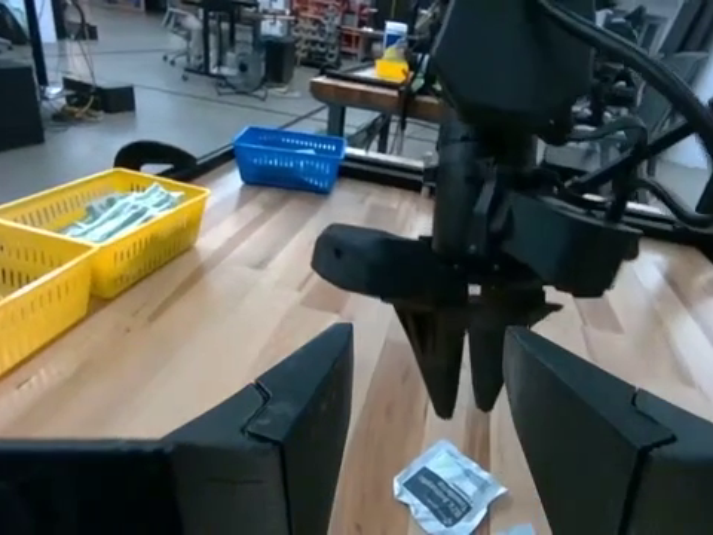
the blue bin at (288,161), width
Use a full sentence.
Side to side, the width of the blue bin at (288,161) is about 14.3 cm.
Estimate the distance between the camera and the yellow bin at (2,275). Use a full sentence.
The range from the camera to the yellow bin at (2,275) is 37.5 cm.
